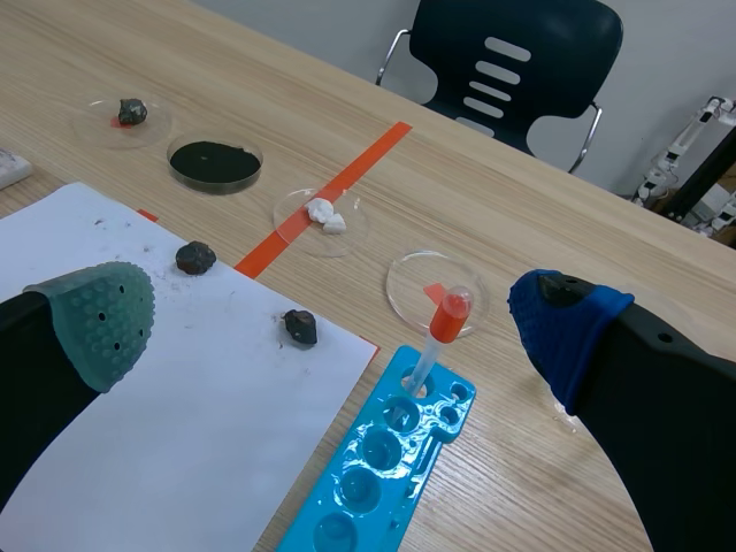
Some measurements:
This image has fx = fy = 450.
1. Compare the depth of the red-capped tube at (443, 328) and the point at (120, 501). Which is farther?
The point at (120, 501).
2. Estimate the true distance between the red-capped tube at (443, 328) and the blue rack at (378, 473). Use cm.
7.5 cm.
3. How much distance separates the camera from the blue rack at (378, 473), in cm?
20.5 cm.
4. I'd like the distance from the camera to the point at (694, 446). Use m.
0.068 m.
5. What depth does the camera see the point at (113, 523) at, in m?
0.229 m.
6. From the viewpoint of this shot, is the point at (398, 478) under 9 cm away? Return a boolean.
False
